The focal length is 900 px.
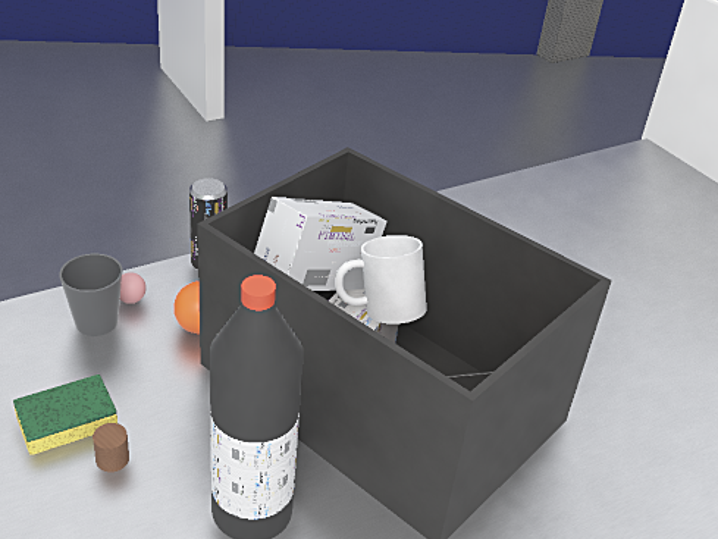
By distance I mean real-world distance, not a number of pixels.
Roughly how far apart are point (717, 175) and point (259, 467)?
109.4 cm

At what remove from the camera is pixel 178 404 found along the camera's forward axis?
3.588 ft

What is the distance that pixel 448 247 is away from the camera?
1.131 m

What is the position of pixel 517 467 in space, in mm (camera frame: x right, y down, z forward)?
(181, 227, 1065)

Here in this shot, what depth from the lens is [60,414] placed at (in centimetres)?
102.4

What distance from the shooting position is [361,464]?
100.2cm

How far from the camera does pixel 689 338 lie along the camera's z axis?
1285 millimetres

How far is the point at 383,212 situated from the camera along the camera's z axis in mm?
1179

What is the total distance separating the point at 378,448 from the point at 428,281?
11.13 inches

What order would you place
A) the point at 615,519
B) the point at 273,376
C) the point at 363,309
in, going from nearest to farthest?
the point at 273,376 < the point at 615,519 < the point at 363,309

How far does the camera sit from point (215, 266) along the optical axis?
1.032 m

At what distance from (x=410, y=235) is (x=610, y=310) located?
13.43 inches

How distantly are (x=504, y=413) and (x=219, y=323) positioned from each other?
356 millimetres

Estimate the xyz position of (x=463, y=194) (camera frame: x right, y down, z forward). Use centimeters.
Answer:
(17.3, -12.5, 152.9)

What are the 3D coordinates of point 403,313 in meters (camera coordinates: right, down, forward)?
(0.052, 0.052, 1.084)

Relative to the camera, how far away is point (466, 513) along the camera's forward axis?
39.01 inches

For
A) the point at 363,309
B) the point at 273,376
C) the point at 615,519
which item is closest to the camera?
the point at 273,376

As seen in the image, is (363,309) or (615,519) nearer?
(615,519)

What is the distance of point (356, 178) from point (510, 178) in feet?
1.565

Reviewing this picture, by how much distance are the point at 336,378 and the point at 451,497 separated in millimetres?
166

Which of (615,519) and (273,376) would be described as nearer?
(273,376)

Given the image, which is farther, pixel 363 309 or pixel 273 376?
pixel 363 309

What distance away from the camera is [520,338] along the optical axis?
111.7 centimetres
